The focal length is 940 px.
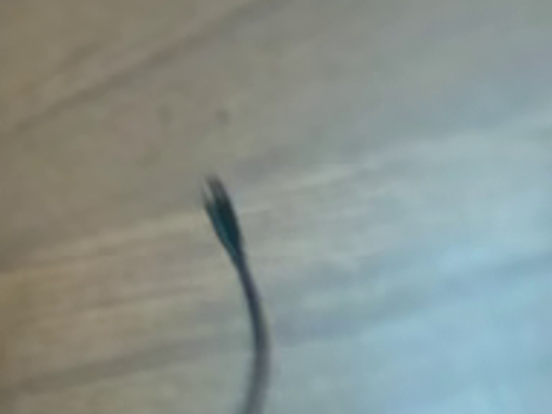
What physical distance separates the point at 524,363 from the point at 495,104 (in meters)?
0.133

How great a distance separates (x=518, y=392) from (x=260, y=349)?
0.134 m

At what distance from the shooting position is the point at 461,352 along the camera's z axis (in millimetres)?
475

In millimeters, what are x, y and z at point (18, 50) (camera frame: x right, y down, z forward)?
(-167, -101, 593)

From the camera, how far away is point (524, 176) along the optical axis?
48.5 centimetres

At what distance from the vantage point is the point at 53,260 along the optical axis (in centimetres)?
55.4

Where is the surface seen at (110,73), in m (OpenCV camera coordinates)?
(-0.102, -0.082, 0.569)

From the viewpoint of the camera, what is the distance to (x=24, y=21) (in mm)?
596

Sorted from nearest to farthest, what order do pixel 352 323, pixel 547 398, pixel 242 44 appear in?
1. pixel 547 398
2. pixel 352 323
3. pixel 242 44

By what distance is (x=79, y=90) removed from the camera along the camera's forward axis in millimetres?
573

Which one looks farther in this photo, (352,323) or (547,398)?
(352,323)

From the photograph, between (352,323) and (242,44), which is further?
(242,44)

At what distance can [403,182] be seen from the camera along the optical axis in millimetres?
502

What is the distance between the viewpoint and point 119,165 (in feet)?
1.817

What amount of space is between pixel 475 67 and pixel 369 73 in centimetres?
5.6

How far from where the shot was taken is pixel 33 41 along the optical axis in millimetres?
591

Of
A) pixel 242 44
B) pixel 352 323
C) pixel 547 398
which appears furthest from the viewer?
pixel 242 44

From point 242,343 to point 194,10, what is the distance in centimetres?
20.1

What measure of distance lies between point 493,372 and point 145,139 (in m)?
0.236

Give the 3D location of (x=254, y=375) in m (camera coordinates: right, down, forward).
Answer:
(-0.013, 0.091, 0.504)

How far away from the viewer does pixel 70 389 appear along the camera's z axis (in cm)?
53.3

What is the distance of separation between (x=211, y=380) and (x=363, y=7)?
0.734 ft
